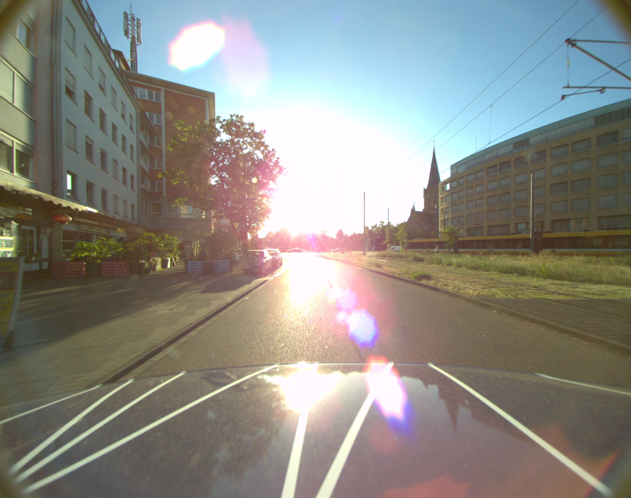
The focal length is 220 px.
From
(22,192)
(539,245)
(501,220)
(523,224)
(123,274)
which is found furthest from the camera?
(501,220)

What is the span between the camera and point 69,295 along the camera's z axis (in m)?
7.93

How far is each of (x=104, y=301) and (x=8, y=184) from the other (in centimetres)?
743

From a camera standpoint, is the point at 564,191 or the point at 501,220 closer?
the point at 564,191

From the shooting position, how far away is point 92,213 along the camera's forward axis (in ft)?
41.6

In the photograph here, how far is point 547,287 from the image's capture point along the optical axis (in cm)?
811

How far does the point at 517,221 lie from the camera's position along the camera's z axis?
47.9 meters

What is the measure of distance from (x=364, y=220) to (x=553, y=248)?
25.2 meters

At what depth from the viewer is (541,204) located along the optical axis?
4465 cm

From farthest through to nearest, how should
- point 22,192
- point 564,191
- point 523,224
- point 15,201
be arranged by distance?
point 523,224
point 564,191
point 15,201
point 22,192

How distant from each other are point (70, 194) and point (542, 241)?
48.2 metres

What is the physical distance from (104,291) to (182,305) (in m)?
4.73

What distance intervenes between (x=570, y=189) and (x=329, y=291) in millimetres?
58447

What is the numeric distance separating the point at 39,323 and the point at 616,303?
14.3 metres

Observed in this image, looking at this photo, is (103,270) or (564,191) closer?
(103,270)

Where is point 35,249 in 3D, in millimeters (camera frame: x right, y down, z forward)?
(-13197, -101, 10397)

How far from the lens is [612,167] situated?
37.3 meters

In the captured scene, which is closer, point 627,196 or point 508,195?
point 627,196

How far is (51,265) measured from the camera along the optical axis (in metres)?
11.3

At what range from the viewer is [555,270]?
1065cm

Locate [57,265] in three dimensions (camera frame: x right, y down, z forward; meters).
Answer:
(-13.32, 0.74, 11.39)

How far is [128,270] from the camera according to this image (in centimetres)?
1248

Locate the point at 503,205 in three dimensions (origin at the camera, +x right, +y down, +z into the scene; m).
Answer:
(42.39, -10.37, 50.34)
